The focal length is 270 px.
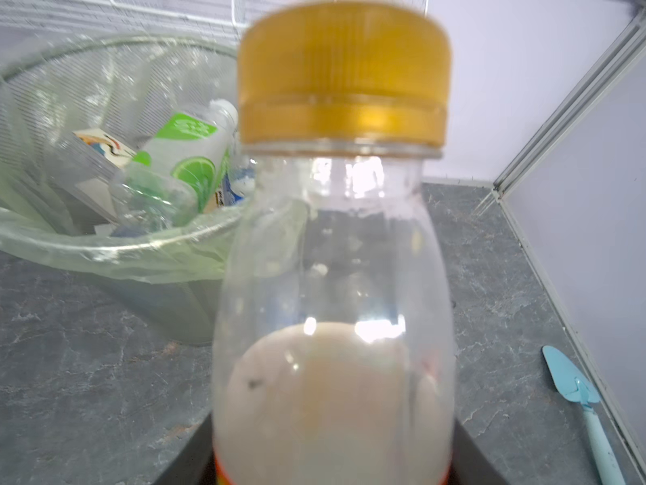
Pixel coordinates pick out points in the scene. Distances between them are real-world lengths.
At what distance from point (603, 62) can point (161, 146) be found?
753 millimetres

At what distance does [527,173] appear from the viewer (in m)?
0.684

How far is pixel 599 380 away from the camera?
494 millimetres

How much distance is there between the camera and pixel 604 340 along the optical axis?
1.729ft

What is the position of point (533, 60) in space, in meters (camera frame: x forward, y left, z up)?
(0.509, -0.396, 0.321)

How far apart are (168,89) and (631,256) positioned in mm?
776

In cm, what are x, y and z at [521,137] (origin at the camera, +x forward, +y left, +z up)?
(64.6, -47.2, 23.3)

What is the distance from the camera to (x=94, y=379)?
36.3cm

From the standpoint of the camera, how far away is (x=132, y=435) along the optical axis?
33.9 cm

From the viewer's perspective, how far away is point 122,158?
26.4 centimetres

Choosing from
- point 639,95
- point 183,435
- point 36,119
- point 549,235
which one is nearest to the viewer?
point 36,119

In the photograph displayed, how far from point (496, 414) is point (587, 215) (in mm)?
429

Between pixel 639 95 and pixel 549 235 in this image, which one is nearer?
pixel 639 95

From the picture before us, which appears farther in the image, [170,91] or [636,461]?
[636,461]

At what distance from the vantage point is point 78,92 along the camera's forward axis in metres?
0.273

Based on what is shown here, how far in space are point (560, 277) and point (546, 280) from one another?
6.6 cm

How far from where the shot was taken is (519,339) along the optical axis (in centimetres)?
49.2
